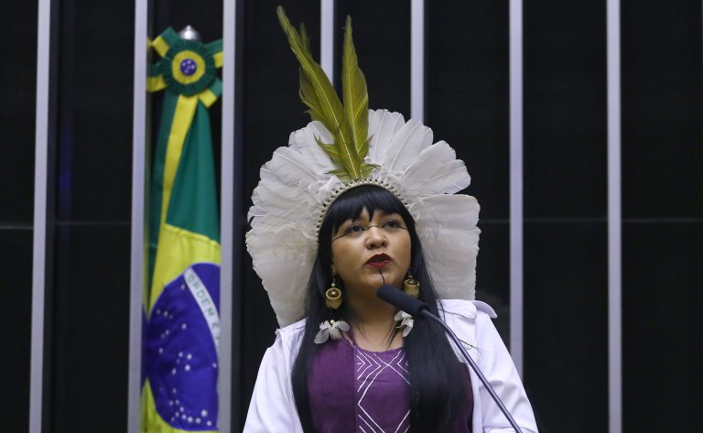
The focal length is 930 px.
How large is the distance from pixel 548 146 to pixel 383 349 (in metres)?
2.75

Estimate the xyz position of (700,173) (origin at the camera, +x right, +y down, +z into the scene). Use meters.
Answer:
(1.81, -0.22, 4.85)

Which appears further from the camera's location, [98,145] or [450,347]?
[98,145]

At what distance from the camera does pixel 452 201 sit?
271 cm

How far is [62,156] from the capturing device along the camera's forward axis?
5.20 metres

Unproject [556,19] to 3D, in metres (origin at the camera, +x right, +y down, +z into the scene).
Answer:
(1.10, -1.06, 5.03)

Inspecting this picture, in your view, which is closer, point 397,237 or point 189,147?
point 397,237

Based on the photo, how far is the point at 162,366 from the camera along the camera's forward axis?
202 inches

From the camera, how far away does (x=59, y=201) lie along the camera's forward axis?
205 inches

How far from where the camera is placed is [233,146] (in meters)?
5.01

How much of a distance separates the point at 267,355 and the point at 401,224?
1.70ft

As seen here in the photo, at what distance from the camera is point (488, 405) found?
2451mm

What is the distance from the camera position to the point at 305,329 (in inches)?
103

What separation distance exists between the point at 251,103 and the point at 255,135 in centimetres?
17

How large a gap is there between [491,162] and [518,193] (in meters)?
0.26

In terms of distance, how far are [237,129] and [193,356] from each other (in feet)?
4.13

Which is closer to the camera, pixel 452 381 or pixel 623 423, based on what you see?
pixel 452 381

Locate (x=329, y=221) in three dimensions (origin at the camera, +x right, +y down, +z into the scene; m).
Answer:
(-0.06, 0.01, 2.61)

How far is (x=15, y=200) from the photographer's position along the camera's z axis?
518 centimetres

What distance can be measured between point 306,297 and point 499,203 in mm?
2515

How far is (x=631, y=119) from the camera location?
494 centimetres
